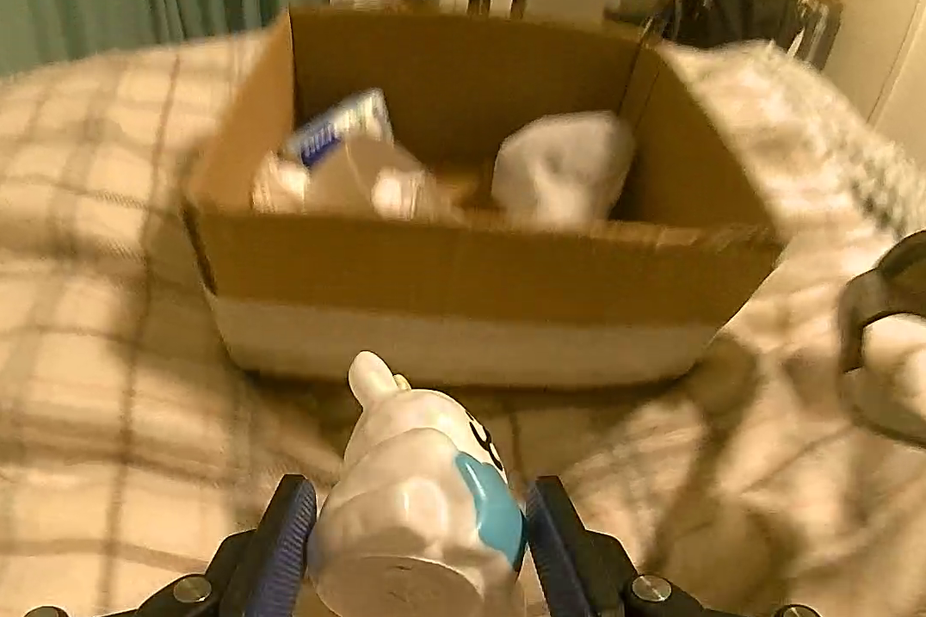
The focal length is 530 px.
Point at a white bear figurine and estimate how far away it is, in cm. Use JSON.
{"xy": [405, 454], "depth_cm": 10.7}
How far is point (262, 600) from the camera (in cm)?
7.3
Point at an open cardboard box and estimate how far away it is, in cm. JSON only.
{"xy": [483, 274], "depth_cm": 17.7}
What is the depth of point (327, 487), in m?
0.202
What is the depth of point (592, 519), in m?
0.195
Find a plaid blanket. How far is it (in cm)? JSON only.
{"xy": [9, 411], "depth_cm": 14.9}
